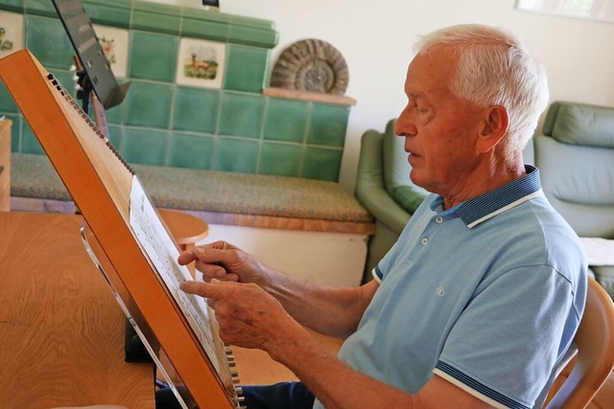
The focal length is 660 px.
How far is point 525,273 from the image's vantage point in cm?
97

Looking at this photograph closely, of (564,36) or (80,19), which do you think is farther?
(564,36)

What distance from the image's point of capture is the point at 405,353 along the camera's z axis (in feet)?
3.68

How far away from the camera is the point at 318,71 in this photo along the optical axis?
345cm

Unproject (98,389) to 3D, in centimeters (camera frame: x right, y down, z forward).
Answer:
(-29, 25, 91)

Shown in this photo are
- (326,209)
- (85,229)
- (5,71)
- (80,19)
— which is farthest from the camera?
(326,209)

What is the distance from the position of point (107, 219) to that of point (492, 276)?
59 centimetres

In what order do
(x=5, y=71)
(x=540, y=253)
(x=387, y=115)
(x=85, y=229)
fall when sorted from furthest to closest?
(x=387, y=115)
(x=540, y=253)
(x=85, y=229)
(x=5, y=71)

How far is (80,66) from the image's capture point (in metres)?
2.25

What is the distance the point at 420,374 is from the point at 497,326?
0.21m

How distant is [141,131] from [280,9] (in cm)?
94

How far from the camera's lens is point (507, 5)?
3.62 m

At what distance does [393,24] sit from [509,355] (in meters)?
2.85

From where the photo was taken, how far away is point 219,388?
2.51ft

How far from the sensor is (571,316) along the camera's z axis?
1015 mm

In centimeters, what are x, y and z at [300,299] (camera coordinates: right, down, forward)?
(-1, 20, 138)

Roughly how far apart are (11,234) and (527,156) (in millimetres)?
2788

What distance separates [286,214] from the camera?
3.02m

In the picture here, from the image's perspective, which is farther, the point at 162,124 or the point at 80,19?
the point at 162,124

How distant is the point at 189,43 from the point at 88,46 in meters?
1.40

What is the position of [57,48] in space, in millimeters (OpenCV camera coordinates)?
(-1160, -726, 3078)

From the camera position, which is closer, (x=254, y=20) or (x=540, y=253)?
(x=540, y=253)

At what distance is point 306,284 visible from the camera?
140 cm
